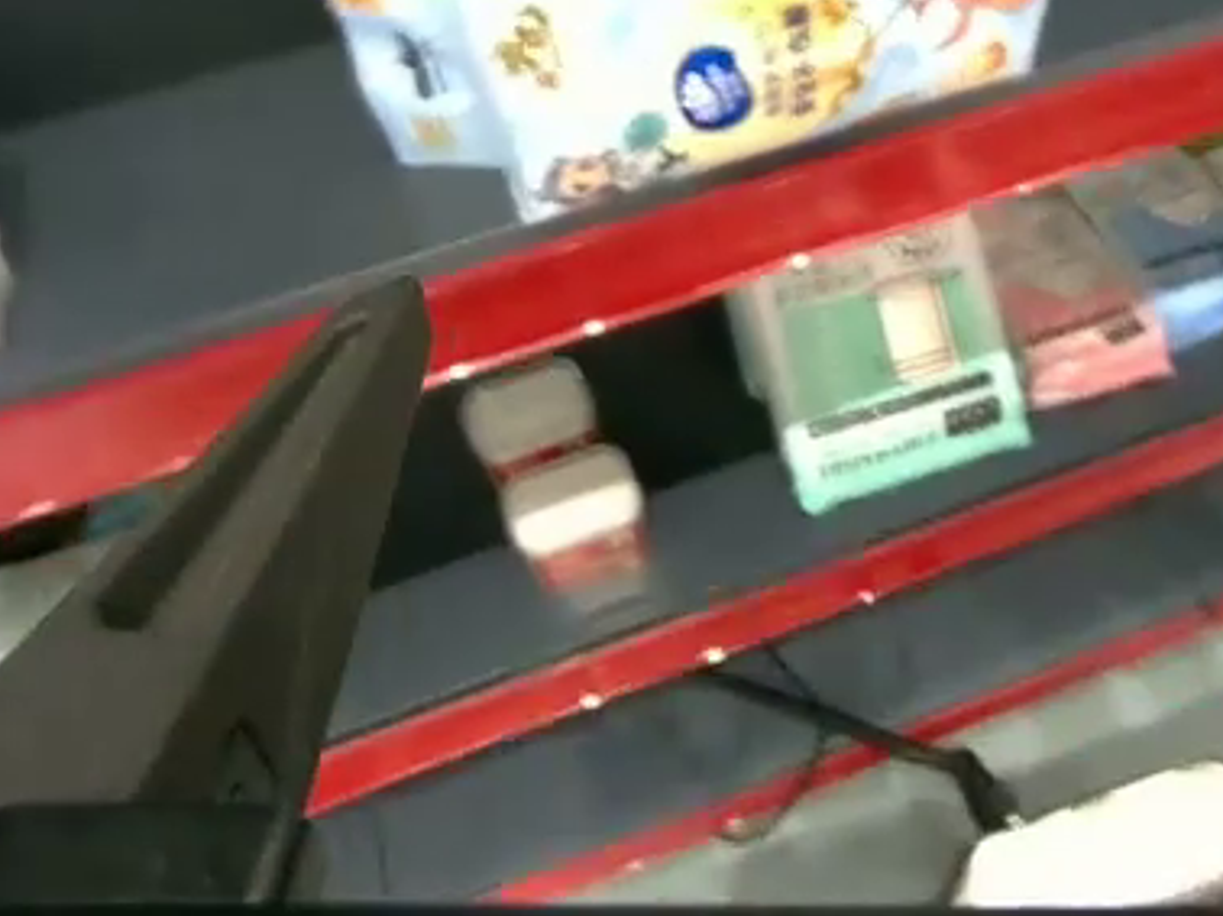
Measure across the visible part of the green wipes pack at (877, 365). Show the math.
Real span ~ 17.0 cm
Endpoints: (768, 401), (999, 325)
Span in pixels = sqrt((999 - 768)**2 + (401 - 325)**2) = 243 px
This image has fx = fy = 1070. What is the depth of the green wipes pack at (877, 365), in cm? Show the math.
Depth = focal length * real span / span in pixels = 1070 * 17.0 / 243 = 74.9 cm
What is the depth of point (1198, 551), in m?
1.090
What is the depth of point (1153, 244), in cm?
80.1
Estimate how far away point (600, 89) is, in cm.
33.2
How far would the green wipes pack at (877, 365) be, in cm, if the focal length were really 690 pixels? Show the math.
Depth = focal length * real span / span in pixels = 690 * 17.0 / 243 = 48.3 cm
